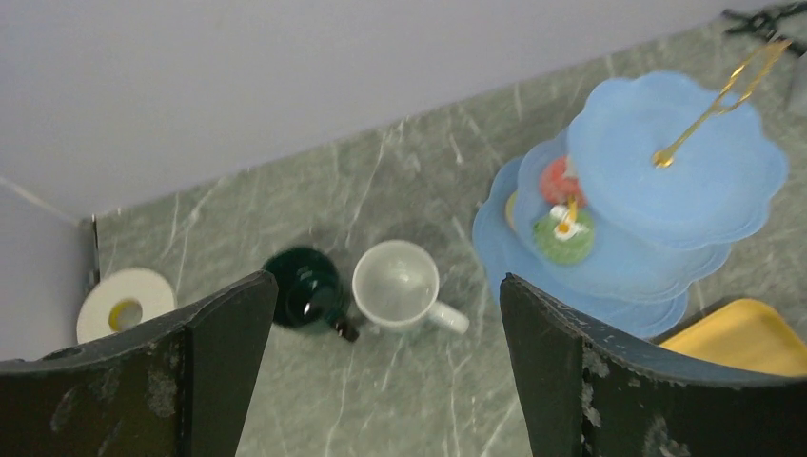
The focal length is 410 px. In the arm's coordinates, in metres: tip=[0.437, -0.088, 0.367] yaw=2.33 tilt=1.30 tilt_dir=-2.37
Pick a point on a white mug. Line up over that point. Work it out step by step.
White mug: pixel (396, 276)
Where the gripper would land: (412, 370)
Error right in the picture ≈ -0.018 m
Error up in the picture ≈ 0.103 m
Picture right, in the arm's axes = (cos(yaw), sin(yaw)) = (cos(2.33), sin(2.33)) = (-0.688, 0.725)
Picture up, in the arm's axes = (-sin(yaw), cos(yaw)) = (-0.725, -0.688)
Move = error right × picture right + error up × picture up = -0.018 × (-0.688, 0.725) + 0.103 × (-0.725, -0.688) = (-0.062, -0.084) m
Target = tip + move = (0.437, -0.088) + (-0.062, -0.084) = (0.375, -0.172) m
Length of the move = √((-0.062)² + (-0.084)²) = 0.104 m
Lined up to begin with (within 0.02 m)? 0.104 ≥ 0.02, so no
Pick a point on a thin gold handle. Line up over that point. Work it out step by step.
Thin gold handle: pixel (659, 156)
Where the gripper would land: (412, 370)
Error right in the picture ≈ 0.202 m
Error up in the picture ≈ 0.143 m
Picture right, in the arm's axes = (cos(yaw), sin(yaw)) = (cos(2.33), sin(2.33)) = (-0.688, 0.725)
Picture up, in the arm's axes = (-sin(yaw), cos(yaw)) = (-0.725, -0.688)
Move = error right × picture right + error up × picture up = 0.202 × (-0.688, 0.725) + 0.143 × (-0.725, -0.688) = (-0.243, 0.048) m
Target = tip + move = (0.437, -0.088) + (-0.243, 0.048) = (0.194, -0.040) m
Length of the move = √((-0.243)² + 0.048²) = 0.248 m
Lined up to begin with (within 0.02 m)? 0.248 ≥ 0.02, so no
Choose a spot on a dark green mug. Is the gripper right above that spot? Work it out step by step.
Dark green mug: pixel (312, 295)
Where the gripper would land: (412, 370)
Error right in the picture ≈ -0.124 m
Error up in the picture ≈ 0.087 m
Picture right, in the arm's axes = (cos(yaw), sin(yaw)) = (cos(2.33), sin(2.33)) = (-0.688, 0.725)
Picture up, in the arm's axes = (-sin(yaw), cos(yaw)) = (-0.725, -0.688)
Move = error right × picture right + error up × picture up = -0.124 × (-0.688, 0.725) + 0.087 × (-0.725, -0.688) = (0.022, -0.150) m
Target = tip + move = (0.437, -0.088) + (0.022, -0.150) = (0.459, -0.238) m
Length of the move = √(0.022² + (-0.150)²) = 0.152 m
Lined up (within 0.02 m)? 0.152 ≥ 0.02, so no
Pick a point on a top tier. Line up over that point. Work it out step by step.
Top tier: pixel (690, 205)
Where the gripper would land: (412, 370)
Error right in the picture ≈ 0.217 m
Error up in the picture ≈ 0.101 m
Picture right, in the arm's axes = (cos(yaw), sin(yaw)) = (cos(2.33), sin(2.33)) = (-0.688, 0.725)
Picture up, in the arm's axes = (-sin(yaw), cos(yaw)) = (-0.725, -0.688)
Move = error right × picture right + error up × picture up = 0.217 × (-0.688, 0.725) + 0.101 × (-0.725, -0.688) = (-0.223, 0.088) m
Target = tip + move = (0.437, -0.088) + (-0.223, 0.088) = (0.214, 0.000) m
Length of the move = √((-0.223)² + 0.088²) = 0.240 m
Lined up to begin with (within 0.02 m)? 0.240 ≥ 0.02, so no
